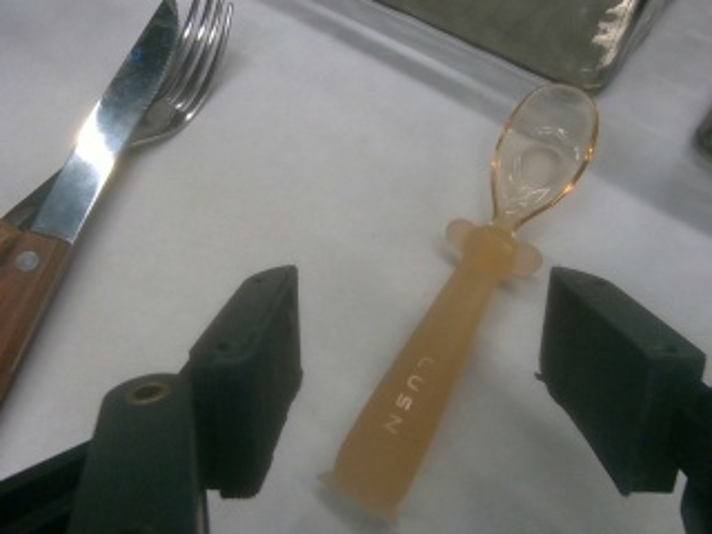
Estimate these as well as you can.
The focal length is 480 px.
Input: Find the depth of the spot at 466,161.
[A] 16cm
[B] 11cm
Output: A
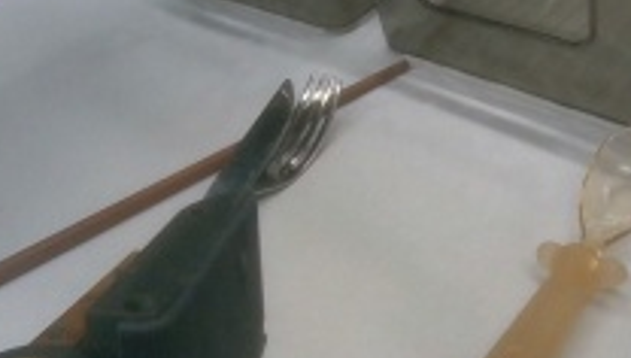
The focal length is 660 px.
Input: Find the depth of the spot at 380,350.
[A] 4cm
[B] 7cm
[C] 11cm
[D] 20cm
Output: D
